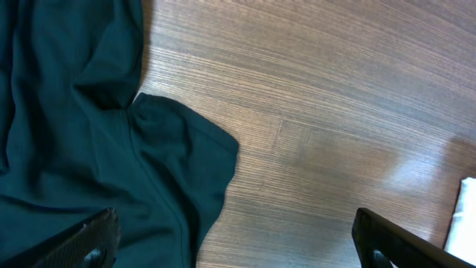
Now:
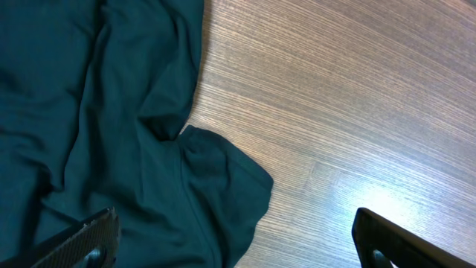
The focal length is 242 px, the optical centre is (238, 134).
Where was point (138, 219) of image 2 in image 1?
[96, 195]
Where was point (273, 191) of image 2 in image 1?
[240, 155]
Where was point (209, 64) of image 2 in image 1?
[156, 24]
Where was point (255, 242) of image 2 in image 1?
[226, 208]
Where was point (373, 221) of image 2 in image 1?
on the gripper
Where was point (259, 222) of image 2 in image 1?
[229, 188]
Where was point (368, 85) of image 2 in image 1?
[334, 34]
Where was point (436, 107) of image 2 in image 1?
[408, 52]
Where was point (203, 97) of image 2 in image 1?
[154, 62]
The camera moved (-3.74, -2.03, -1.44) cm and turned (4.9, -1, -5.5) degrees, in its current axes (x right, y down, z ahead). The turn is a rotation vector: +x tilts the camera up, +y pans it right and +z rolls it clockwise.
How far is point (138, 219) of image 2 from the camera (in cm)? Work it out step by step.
Same point in image 1: (96, 195)
Lens distortion: small
With the camera's turn undone = (96, 195) rotated by (-4.9, 1, 5.5) degrees = (92, 203)
Disparity in x = 92 − 138 = -46 px
Pixels from centre = 92 − 238 = -146 px
Depth = (focal length × move right − pixels from centre × move ahead) / disparity = (242 × (-3.74) − (-146) × (-1.44)) / (-46) = (-905.08 − 210.24) / (-46) = -1115.32 / (-46) = 24.2 cm
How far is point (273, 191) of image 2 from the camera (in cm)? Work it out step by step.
Same point in image 1: (240, 155)
Lens distortion: small
With the camera's turn undone = (240, 155) rotated by (-4.9, 1, 5.5) degrees = (241, 176)
Disparity in x = 241 − 273 = -32 px
Pixels from centre = 241 − 238 = 3 px
Depth = (focal length × move right − pixels from centre × move ahead) / disparity = (242 × (-3.74) − 3 × (-1.44)) / (-32) = (-905.08 − (-4.32)) / (-32) = -900.76 / (-32) = 28.1 cm
